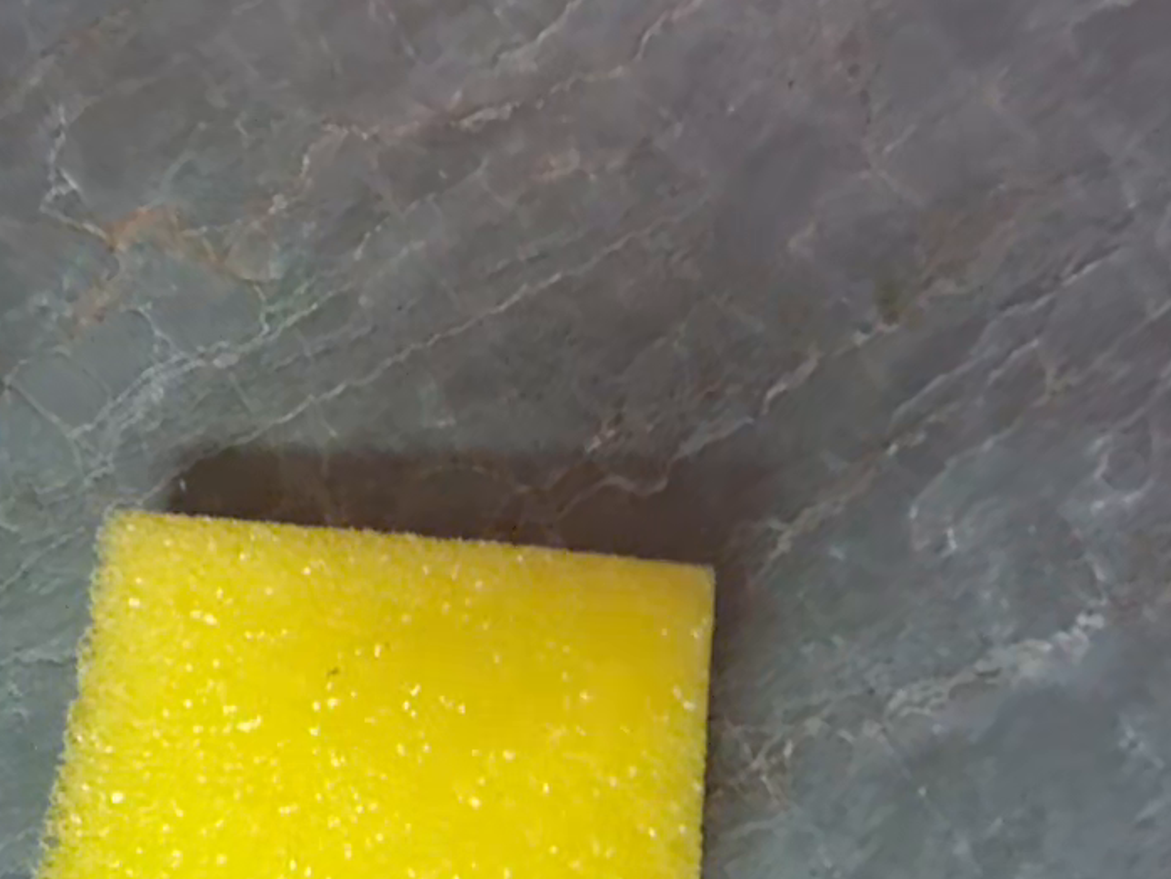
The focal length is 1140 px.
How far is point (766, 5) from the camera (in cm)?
24.6
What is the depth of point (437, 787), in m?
0.190
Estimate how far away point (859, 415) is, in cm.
21.8
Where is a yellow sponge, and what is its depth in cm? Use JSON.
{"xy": [382, 748], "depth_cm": 19.3}
